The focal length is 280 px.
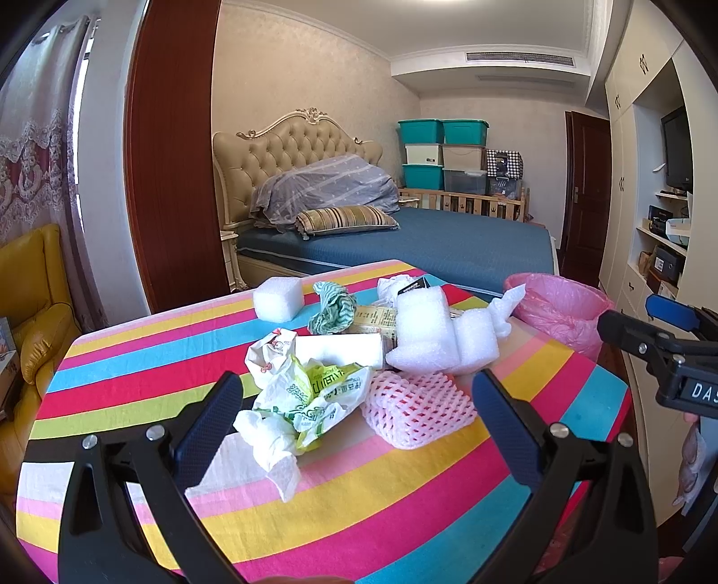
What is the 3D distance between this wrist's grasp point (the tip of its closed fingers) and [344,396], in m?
0.064

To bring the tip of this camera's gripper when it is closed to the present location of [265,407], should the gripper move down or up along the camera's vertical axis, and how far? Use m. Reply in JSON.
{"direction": "down", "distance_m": 0.054}

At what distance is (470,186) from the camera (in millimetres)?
2993

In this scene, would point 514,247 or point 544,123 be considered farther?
point 544,123

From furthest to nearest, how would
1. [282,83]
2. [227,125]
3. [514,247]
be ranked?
1. [282,83]
2. [227,125]
3. [514,247]

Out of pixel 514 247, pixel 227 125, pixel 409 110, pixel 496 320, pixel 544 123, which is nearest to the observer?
pixel 496 320

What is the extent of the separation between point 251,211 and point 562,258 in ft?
12.235

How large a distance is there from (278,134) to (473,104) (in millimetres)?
3087

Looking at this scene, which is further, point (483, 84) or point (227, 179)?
point (483, 84)

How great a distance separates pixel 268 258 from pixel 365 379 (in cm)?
162.9

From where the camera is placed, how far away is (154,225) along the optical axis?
1.876ft

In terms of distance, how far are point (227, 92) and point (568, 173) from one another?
4.001m

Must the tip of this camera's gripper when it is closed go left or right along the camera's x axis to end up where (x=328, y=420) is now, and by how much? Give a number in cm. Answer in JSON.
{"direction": "left", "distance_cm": 2.1}

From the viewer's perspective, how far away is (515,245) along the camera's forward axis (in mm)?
1303

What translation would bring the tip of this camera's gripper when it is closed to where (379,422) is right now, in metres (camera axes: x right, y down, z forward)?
(0.018, 0.073, 0.089)

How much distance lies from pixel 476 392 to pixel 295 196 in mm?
1809

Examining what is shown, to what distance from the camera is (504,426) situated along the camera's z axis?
0.252ft

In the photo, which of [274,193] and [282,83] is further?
[282,83]

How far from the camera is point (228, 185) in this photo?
1.731 metres

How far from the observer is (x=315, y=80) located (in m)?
2.112

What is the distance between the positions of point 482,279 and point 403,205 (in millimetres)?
2552

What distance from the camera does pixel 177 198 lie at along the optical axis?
1.983 ft

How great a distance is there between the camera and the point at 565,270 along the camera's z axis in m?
2.685

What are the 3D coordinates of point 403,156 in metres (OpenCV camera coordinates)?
(0.625, -1.952, 3.504)

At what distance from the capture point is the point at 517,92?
104.14 inches

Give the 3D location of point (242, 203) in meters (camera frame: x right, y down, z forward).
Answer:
(-0.853, -0.681, 1.832)

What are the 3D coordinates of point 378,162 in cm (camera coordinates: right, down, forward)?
(24.4, -163.5, 312.8)
